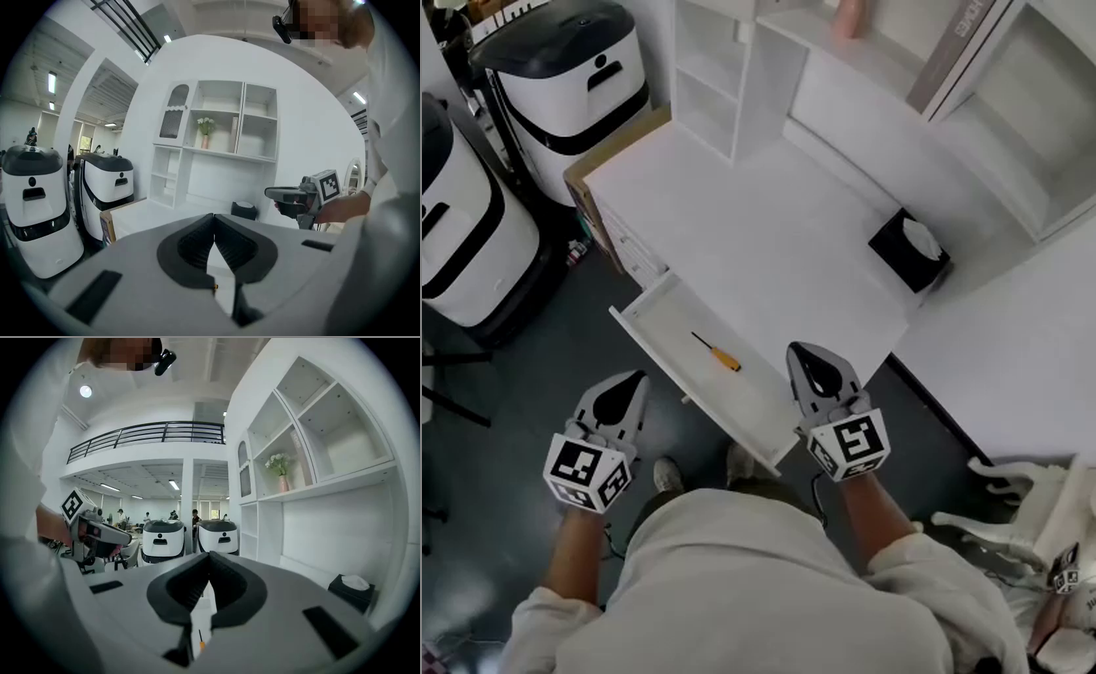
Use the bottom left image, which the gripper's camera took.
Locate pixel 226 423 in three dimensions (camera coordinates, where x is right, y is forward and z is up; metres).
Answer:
(0.398, 1.936, 1.917)

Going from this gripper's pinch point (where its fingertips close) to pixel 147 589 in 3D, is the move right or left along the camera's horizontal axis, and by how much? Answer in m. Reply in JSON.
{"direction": "left", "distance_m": 0.026}

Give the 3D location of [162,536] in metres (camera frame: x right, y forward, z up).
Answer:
(-0.552, 1.048, -0.362)

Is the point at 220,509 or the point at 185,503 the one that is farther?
the point at 220,509

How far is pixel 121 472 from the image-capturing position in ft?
8.433

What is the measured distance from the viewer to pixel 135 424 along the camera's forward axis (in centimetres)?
216.9

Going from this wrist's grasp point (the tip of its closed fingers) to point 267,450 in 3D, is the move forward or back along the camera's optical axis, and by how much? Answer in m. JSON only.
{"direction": "forward", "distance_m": 0.431}

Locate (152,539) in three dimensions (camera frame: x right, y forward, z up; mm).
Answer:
(-664, 1027, -397)

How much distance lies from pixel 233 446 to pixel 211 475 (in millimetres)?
1583

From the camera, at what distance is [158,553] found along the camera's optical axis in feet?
3.328

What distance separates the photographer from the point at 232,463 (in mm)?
1745

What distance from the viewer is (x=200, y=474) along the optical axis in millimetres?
2968

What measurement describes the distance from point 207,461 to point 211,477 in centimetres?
119.5

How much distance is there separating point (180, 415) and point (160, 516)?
5.053 m

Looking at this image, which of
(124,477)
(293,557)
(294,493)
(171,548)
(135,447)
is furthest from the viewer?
(124,477)

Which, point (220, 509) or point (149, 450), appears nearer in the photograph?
point (149, 450)

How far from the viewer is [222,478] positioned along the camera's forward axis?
330.8 cm

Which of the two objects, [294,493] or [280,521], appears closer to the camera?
[294,493]

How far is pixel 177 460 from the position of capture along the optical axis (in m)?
1.976

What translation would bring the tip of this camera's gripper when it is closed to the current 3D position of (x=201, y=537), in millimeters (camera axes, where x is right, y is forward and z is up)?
(-108, 1163, -380)

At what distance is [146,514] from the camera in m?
5.250

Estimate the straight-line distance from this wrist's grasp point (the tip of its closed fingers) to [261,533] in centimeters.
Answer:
63.8

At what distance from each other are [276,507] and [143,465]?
3170 mm

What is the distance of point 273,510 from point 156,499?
6.077 m

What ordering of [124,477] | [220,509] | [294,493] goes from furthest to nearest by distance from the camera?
[220,509], [124,477], [294,493]

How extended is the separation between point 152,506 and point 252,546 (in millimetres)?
5959

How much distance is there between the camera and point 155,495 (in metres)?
5.318
